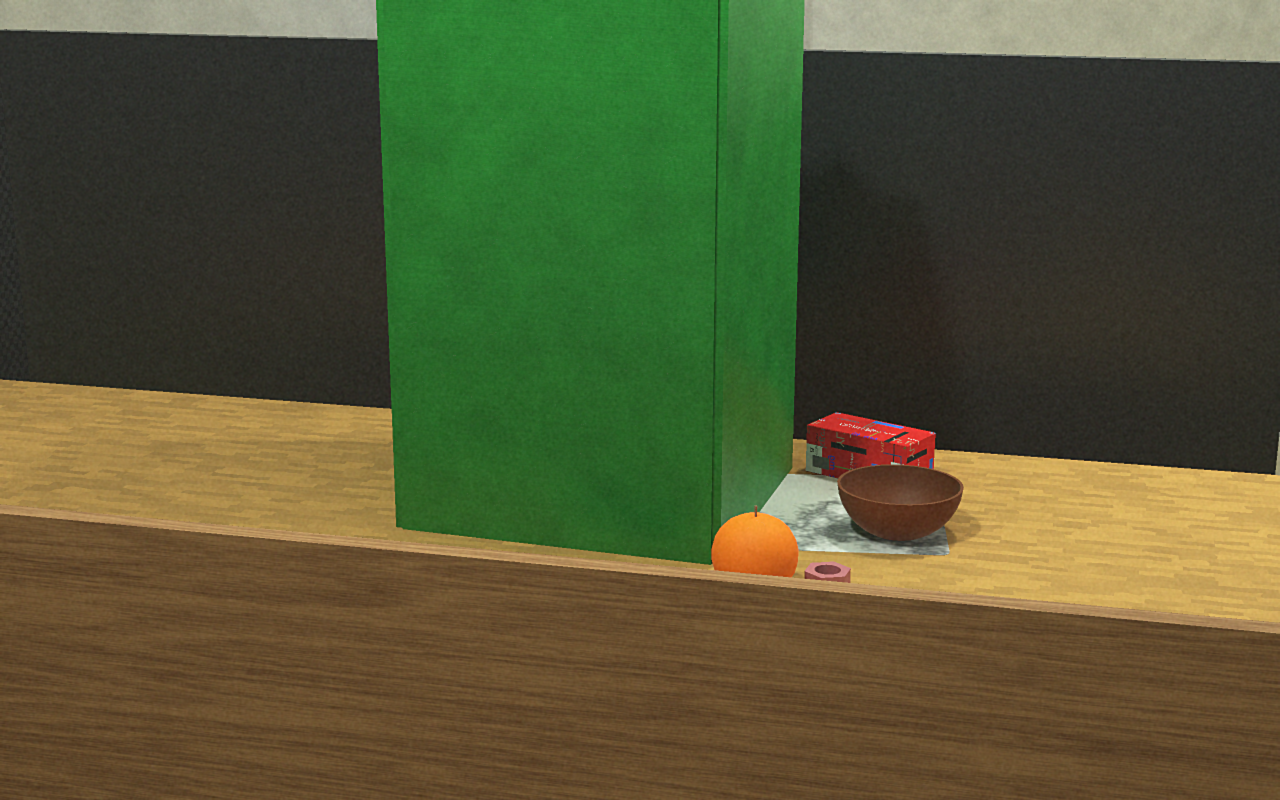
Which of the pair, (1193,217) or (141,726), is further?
(1193,217)

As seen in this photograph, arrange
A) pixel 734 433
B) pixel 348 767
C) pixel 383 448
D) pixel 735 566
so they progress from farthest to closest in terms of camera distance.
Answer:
pixel 383 448, pixel 734 433, pixel 735 566, pixel 348 767

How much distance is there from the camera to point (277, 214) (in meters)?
2.51

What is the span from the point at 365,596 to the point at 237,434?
0.78 metres

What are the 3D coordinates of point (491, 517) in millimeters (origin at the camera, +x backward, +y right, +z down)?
(-1823, -148, 117)

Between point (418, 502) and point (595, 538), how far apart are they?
0.19 m

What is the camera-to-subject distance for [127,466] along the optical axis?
205.0cm

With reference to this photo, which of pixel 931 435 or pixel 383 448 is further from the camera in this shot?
pixel 383 448

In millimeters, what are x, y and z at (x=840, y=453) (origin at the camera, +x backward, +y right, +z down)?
(-2002, 220, 59)

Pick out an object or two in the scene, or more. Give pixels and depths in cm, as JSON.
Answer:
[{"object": "box", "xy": [864, 445], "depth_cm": 198.0}]

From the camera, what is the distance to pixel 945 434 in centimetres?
236.4

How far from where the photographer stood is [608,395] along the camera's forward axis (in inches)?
68.85

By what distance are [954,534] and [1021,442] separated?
1.745 feet

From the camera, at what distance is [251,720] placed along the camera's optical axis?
149.6 cm

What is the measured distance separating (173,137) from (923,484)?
3.975 ft

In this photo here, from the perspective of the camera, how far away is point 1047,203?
225.2cm

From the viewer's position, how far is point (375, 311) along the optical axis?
2.51 m

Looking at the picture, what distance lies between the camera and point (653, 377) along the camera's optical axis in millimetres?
1730
